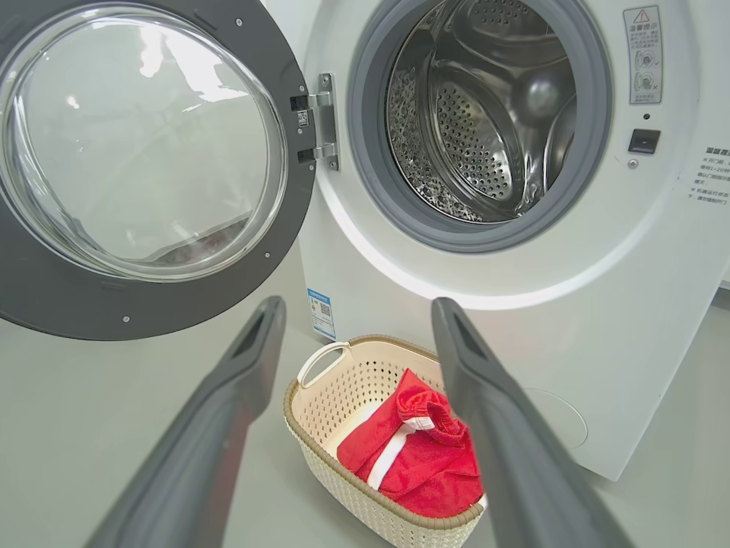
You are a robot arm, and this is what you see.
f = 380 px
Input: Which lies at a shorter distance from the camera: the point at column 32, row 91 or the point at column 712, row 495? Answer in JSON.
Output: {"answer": "point at column 32, row 91"}
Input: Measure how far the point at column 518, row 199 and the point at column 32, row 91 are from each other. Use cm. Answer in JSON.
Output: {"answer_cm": 78.8}
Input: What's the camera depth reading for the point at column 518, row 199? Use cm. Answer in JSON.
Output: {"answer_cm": 81.2}
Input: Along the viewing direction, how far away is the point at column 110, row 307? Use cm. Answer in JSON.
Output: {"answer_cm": 41.1}
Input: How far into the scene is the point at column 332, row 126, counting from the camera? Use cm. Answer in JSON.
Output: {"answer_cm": 56.9}
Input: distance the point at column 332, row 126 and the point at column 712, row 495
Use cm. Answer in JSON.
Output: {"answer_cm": 76.8}
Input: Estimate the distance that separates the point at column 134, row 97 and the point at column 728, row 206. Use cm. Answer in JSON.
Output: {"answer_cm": 52.8}
